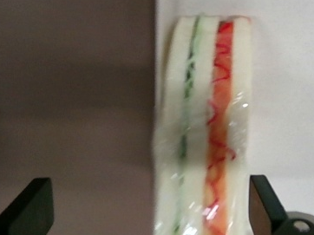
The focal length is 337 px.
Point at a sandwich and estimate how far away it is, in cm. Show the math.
Location: (205, 145)
Edge pixels: (153, 145), (247, 145)
Apparent size = 247 - 153 = 94 px
True size: about 5.3 cm
Depth = focal length * true size / apparent size = 337 * 5.3 / 94 = 19.0 cm
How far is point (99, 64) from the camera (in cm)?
24.2
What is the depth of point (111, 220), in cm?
31.8
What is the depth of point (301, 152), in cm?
26.4
